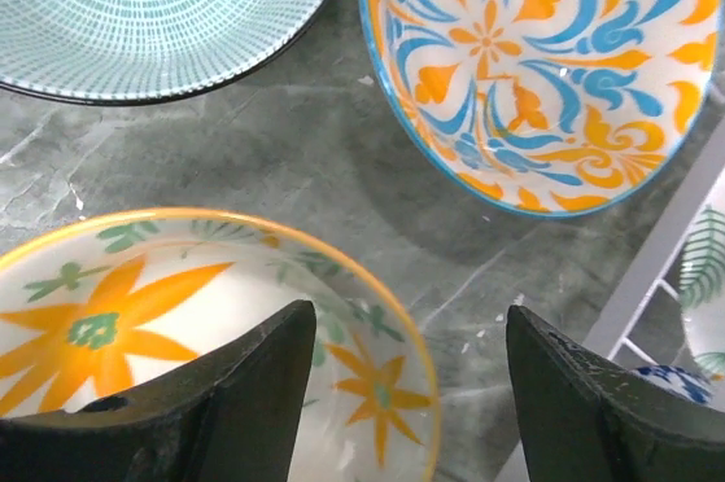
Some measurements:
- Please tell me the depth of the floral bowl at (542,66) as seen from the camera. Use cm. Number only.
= 19.1
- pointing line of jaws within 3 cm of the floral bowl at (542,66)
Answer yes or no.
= no
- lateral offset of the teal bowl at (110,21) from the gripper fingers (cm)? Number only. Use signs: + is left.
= 8.0
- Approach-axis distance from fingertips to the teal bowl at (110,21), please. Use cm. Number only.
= 4.7
